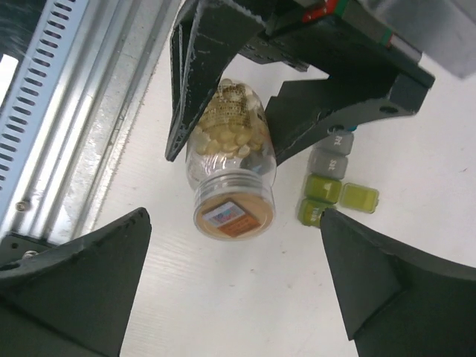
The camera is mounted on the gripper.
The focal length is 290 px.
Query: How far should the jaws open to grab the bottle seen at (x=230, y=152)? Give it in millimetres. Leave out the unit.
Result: 48
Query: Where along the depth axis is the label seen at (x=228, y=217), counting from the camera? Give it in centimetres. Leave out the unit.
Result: 13.7
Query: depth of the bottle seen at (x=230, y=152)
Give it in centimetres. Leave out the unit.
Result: 14.2
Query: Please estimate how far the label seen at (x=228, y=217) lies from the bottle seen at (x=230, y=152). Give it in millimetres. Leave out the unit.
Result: 32
